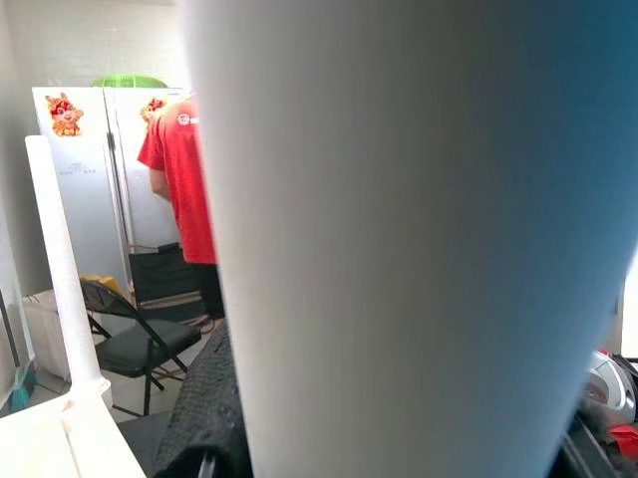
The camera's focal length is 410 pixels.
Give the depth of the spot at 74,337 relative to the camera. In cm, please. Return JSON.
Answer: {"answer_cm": 66.6}
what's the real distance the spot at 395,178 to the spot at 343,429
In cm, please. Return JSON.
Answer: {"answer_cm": 3.9}
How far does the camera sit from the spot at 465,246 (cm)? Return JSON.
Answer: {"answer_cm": 4.8}
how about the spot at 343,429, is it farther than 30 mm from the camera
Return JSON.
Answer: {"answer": true}
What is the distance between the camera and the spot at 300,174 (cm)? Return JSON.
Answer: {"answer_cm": 4.8}
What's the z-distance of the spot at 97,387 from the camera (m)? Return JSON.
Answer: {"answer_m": 0.659}
